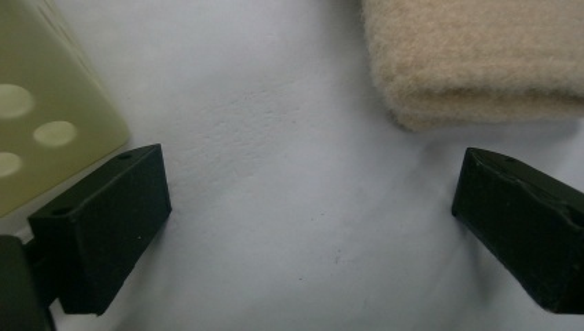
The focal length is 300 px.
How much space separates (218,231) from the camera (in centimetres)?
9.4

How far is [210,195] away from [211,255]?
0.02 meters

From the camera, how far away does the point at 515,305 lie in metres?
0.09

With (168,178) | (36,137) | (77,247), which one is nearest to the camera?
(77,247)

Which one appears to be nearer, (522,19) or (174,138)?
(522,19)

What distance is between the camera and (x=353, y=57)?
0.408 feet

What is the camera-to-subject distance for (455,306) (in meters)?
0.09

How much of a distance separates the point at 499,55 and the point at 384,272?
0.07 m

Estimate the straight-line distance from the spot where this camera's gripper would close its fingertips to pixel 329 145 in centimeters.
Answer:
0.9

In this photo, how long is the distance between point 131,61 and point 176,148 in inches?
1.80

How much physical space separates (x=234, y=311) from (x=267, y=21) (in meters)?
0.12

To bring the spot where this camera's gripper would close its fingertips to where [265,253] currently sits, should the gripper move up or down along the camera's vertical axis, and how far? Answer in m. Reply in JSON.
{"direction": "down", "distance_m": 0.032}

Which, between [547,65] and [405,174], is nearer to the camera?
[547,65]

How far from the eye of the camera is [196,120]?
0.360ft

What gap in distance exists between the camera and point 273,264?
9.1cm

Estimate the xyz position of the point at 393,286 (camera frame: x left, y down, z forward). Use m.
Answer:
(-0.030, 0.036, 0.089)

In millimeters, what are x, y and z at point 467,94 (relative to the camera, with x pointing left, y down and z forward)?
(-51, -21, 86)

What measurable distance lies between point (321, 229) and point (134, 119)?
0.257 ft

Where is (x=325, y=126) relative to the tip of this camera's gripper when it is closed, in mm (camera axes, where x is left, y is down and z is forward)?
(-8, -10, 3)

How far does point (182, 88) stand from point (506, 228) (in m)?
0.11

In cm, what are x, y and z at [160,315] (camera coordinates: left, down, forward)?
(3.8, 4.3, 8.5)

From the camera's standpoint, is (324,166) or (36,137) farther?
(324,166)

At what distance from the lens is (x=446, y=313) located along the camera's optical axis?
0.09 m

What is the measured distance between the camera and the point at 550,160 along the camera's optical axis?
0.11 m

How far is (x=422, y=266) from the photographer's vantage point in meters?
0.09

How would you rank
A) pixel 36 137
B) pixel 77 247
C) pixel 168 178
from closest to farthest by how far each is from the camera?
pixel 77 247 → pixel 36 137 → pixel 168 178

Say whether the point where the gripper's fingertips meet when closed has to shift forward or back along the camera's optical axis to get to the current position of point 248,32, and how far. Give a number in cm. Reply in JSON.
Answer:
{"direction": "forward", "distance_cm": 2.0}
